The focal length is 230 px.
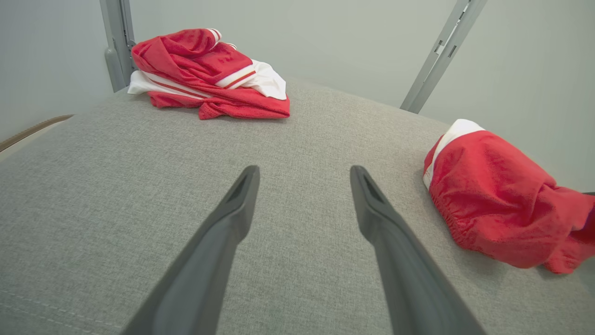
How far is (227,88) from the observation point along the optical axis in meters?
0.29

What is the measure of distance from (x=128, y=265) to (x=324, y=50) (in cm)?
74.4

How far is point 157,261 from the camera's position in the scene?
16.3 centimetres

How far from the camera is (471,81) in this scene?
0.73m

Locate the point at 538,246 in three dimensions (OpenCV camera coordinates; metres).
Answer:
(0.188, 0.068, 0.166)

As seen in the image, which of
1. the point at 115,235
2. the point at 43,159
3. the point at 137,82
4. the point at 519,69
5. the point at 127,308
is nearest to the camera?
the point at 127,308

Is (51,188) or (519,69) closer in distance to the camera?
(51,188)

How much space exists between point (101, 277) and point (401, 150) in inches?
13.92

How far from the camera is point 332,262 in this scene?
0.623 ft

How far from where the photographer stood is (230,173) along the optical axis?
229mm

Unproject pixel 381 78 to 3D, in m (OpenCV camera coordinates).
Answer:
(0.282, -0.274, 0.756)

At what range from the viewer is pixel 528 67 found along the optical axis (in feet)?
2.21

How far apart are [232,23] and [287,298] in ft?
2.60

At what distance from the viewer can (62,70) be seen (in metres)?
0.52

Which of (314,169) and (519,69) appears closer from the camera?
(314,169)

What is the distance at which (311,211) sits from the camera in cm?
21.8

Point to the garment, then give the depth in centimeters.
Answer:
(488, 200), 19.7 centimeters

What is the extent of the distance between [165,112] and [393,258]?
1.002 feet
